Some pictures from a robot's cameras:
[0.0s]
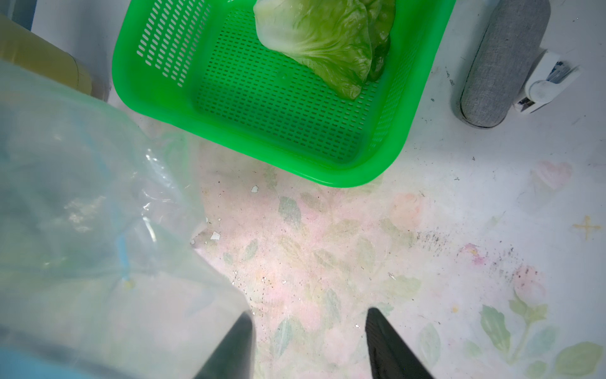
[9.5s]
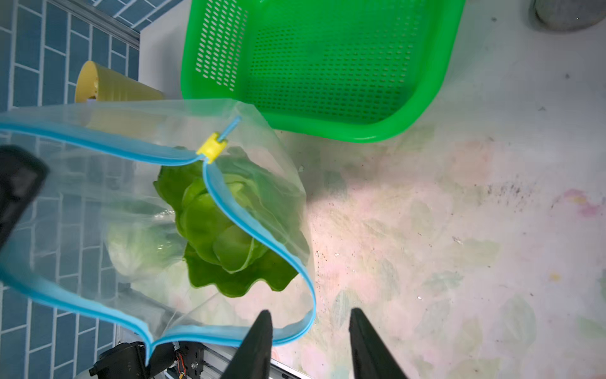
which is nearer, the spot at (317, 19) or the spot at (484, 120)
the spot at (484, 120)

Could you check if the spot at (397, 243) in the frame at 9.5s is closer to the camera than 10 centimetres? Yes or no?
no

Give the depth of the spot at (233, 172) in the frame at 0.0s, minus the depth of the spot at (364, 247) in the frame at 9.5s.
5.0 centimetres

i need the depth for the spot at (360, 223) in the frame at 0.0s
about 29.8 centimetres

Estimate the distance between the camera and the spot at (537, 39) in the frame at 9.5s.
about 21.4 centimetres

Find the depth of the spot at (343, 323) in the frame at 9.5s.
about 30.3 centimetres

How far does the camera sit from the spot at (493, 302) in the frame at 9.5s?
about 22.5 centimetres

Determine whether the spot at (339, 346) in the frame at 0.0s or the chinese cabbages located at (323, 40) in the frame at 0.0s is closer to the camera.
the chinese cabbages located at (323, 40) in the frame at 0.0s

